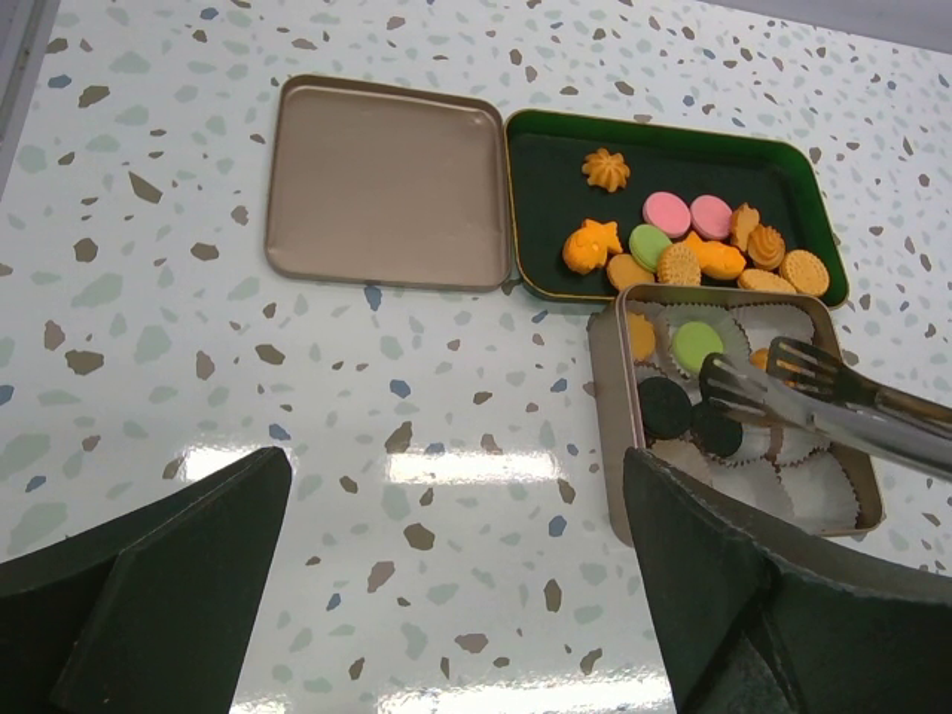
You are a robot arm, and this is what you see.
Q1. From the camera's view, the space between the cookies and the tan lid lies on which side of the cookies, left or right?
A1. left

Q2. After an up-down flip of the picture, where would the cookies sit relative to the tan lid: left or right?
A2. right

